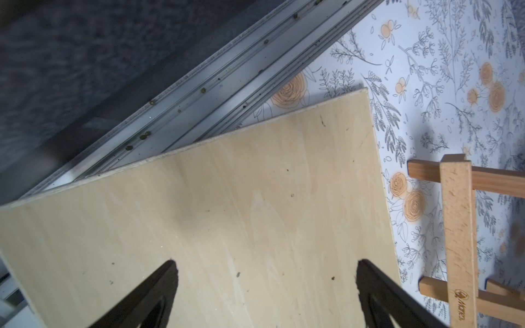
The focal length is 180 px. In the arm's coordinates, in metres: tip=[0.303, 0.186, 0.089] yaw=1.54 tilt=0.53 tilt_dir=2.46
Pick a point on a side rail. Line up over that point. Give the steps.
Side rail: at (198, 94)
Where the gripper would land: (239, 221)
Offset right in the image ≈ -0.030 m
Offset up in the image ≈ 0.110 m
Image right, in the arm's axes = (cos(yaw), sin(yaw)) = (cos(1.54), sin(1.54)) = (0.031, 1.000)
Image up, in the arm's axes = (-sin(yaw), cos(yaw)) = (-1.000, 0.031)
Move = offset right * image right + offset up * image up = -0.030 * (0.031, 1.000) + 0.110 * (-1.000, 0.031) = (-0.111, -0.027) m
Goal = tip + move = (0.303, 0.186) + (-0.111, -0.027) = (0.192, 0.159) m
Length of the move = sqrt((-0.111)^2 + (-0.027)^2) = 0.114 m
Lined up already (within 0.02 m)? 0.114 >= 0.02, so no
